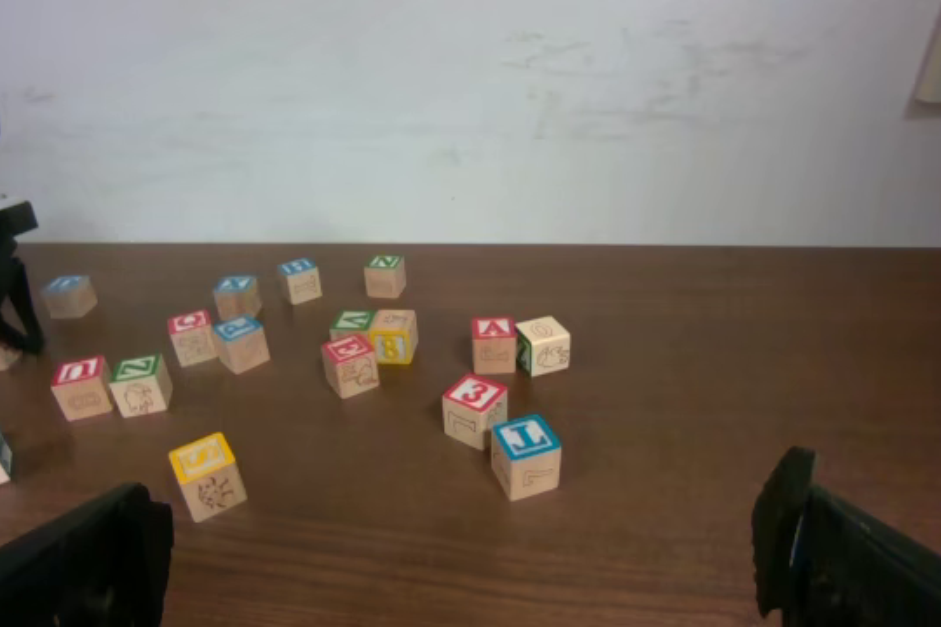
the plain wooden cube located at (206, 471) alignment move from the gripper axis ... 0.125 m left, then 0.133 m down
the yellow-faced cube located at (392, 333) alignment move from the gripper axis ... 0.034 m left, then 0.117 m down
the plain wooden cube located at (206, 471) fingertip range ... 0.248 m
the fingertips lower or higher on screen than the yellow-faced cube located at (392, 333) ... lower
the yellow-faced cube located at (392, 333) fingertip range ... 0.326 m
